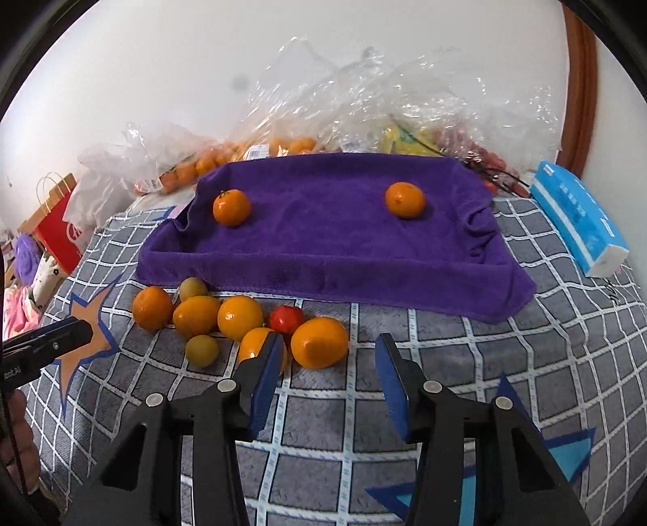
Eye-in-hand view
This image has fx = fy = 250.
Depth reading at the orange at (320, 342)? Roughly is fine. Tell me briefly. About 14 centimeters from the camera.
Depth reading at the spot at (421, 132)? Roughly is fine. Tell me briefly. About 30 centimeters from the camera.
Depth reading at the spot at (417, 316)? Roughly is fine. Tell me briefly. About 17 centimeters from the camera.
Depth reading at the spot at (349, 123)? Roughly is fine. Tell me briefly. About 33 centimeters from the camera.
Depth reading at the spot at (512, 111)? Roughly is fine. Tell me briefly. About 30 centimeters from the camera.
